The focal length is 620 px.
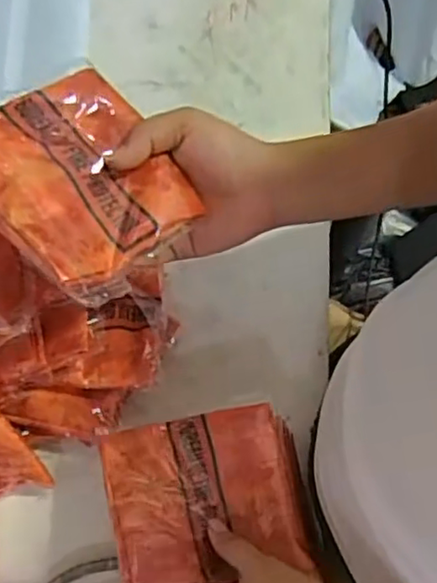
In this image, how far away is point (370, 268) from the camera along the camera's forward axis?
1029 millimetres

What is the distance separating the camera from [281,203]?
1.351ft

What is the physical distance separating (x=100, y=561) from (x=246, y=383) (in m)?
0.18

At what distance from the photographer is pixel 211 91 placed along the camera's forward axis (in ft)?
2.06

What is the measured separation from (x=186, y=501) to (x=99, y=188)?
207mm

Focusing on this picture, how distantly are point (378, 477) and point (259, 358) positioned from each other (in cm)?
19.8

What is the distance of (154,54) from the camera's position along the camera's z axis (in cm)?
66.1

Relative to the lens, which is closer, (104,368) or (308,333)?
(104,368)

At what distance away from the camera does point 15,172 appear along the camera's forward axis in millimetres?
375

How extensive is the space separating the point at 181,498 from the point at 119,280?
0.15 metres

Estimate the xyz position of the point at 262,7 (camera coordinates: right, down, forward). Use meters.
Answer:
(0.044, -0.269, 0.675)

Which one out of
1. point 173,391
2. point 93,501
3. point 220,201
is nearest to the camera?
point 220,201

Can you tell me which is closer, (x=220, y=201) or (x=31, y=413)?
(x=220, y=201)

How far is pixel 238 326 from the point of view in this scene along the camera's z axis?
52.5 centimetres

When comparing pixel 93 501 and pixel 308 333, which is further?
pixel 308 333

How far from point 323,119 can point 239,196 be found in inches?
9.35

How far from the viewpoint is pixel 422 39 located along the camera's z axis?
1.08m

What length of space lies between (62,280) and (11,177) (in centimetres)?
7.2

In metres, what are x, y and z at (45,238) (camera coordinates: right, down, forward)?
(-0.094, -0.026, 0.350)

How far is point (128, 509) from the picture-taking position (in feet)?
1.24

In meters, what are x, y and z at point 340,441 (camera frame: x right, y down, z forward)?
(0.075, 0.092, 0.365)

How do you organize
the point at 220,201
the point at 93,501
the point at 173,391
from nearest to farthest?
1. the point at 220,201
2. the point at 93,501
3. the point at 173,391

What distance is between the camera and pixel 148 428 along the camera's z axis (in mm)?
426
